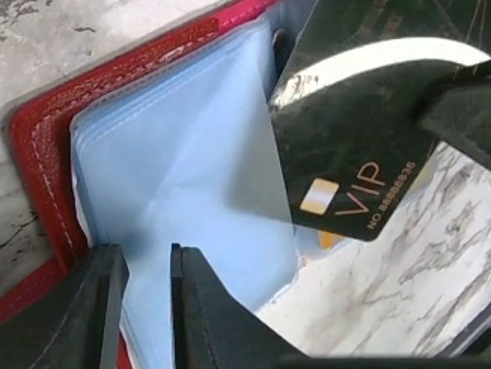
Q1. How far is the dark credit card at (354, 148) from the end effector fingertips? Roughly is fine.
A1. around 70 millimetres

